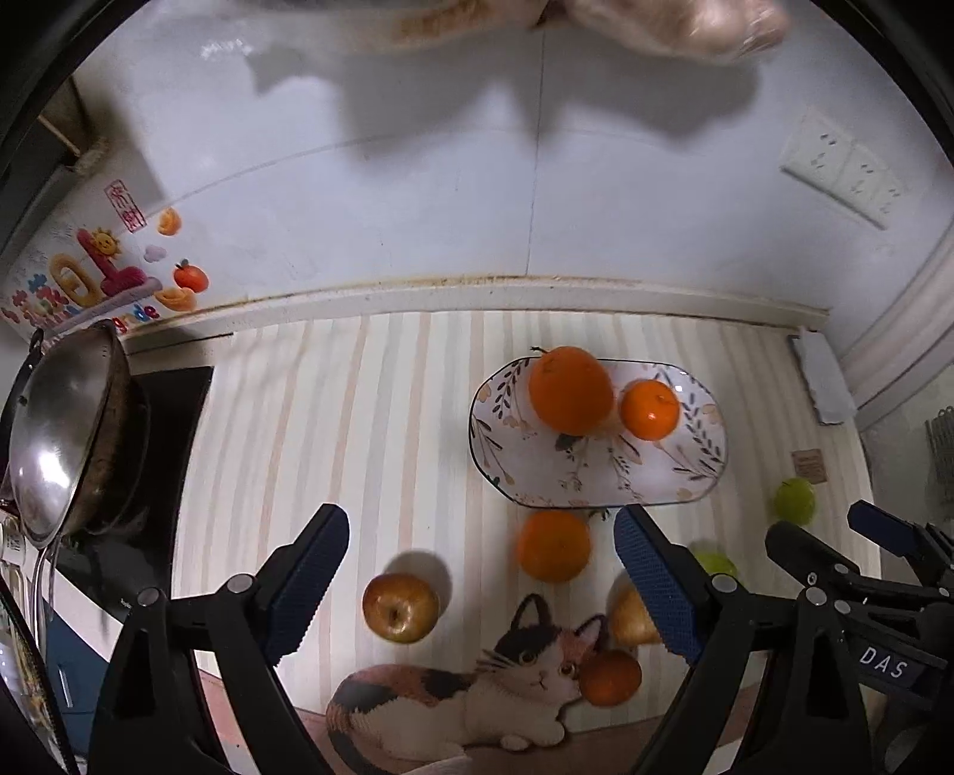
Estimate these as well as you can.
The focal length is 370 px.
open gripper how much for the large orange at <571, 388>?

Approx. 0.08 meters.

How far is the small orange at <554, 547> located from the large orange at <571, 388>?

Approx. 0.13 meters.

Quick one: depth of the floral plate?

Approx. 0.34 meters.

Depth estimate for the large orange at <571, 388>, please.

Approx. 0.31 meters.

